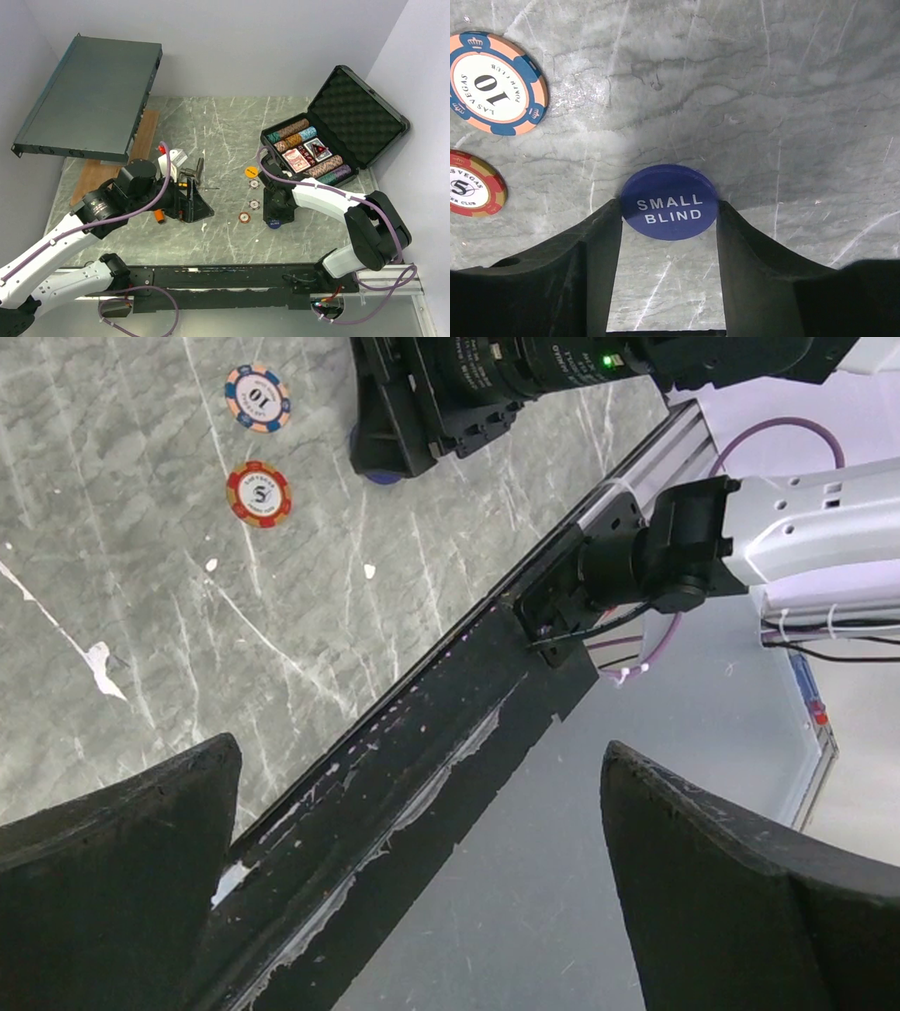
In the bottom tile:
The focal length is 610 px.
How far is the spot at x=221, y=408 from where the picture was taken? Round it.
approximately 14 inches
How far is the spot at x=370, y=618 from where the picture was taken? Round it.
approximately 16 inches
How far is the spot at x=431, y=790 from where the picture was taken? Round it.
approximately 17 inches
How far is the spot at x=623, y=601 from where the picture was taken? Round it.
approximately 20 inches
How far is the spot at x=835, y=786 from where the picture was taken? Round it.
approximately 40 inches
How far is the spot at x=188, y=543 from where the picture was taken? Round it.
approximately 13 inches
